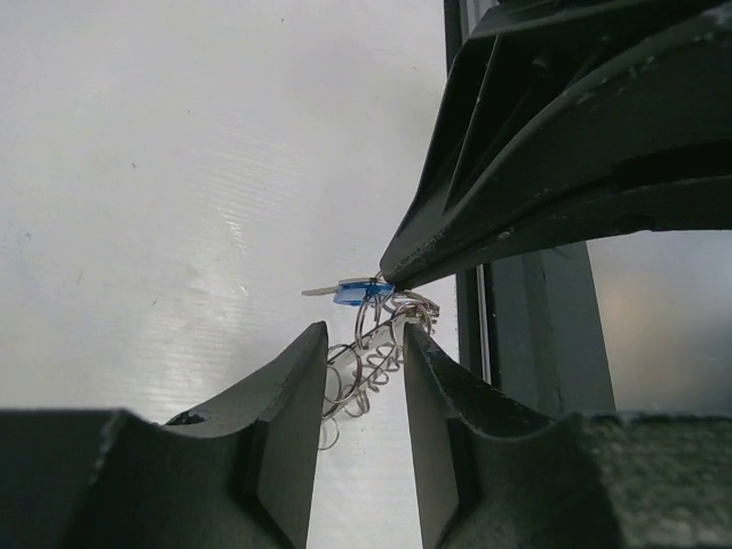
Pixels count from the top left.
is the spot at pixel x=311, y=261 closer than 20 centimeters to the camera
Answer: no
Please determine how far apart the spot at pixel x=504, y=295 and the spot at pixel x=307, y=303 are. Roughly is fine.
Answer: 19 centimeters
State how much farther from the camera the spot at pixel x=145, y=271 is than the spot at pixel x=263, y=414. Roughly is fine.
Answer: 20 centimeters
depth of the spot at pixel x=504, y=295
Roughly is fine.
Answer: 40 centimeters
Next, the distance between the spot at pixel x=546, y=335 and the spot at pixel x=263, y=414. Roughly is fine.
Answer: 37 centimeters
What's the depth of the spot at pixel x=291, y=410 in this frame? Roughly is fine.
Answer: 9 centimeters
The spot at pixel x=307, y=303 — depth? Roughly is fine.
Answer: 32 centimeters
